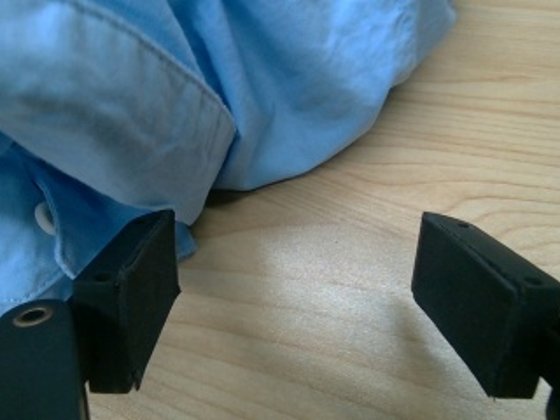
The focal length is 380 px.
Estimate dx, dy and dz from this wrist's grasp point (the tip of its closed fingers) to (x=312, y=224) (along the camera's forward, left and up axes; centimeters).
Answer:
(2.3, -0.8, 0.3)

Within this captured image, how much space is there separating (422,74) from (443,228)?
0.113m

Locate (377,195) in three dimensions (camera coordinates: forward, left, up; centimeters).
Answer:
(14.1, -3.5, 0.5)

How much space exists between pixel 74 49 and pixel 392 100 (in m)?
0.137

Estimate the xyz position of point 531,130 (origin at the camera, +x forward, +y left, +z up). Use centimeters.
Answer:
(15.0, -9.6, 3.1)

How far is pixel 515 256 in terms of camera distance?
76 mm

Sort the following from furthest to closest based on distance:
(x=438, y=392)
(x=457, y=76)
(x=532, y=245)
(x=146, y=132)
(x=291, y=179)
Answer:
(x=457, y=76) → (x=291, y=179) → (x=532, y=245) → (x=438, y=392) → (x=146, y=132)

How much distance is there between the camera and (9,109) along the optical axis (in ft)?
0.191

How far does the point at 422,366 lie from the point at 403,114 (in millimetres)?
101

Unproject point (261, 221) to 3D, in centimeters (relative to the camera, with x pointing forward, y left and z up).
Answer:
(13.9, 0.7, -0.4)

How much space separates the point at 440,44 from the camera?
18.6 centimetres

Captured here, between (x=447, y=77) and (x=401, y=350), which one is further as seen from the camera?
(x=447, y=77)

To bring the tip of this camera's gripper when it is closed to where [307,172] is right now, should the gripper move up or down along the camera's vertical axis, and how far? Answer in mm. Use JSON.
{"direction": "up", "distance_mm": 23}

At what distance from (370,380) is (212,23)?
0.109 metres

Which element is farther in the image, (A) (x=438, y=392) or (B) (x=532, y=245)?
(B) (x=532, y=245)

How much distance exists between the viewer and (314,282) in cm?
12.4

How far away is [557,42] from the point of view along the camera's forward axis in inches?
6.99

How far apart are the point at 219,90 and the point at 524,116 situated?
0.398ft

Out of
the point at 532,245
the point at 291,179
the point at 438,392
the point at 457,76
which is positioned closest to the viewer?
the point at 438,392

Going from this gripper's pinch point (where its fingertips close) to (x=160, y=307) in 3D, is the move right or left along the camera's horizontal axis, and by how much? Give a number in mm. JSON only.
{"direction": "left", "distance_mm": 30}

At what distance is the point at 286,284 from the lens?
0.124m

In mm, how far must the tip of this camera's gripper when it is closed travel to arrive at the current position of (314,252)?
20

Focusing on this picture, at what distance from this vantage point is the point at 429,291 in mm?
95

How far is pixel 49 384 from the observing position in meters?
0.048

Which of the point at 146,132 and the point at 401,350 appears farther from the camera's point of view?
the point at 401,350

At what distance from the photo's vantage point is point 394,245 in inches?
5.06

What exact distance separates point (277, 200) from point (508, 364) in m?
0.091
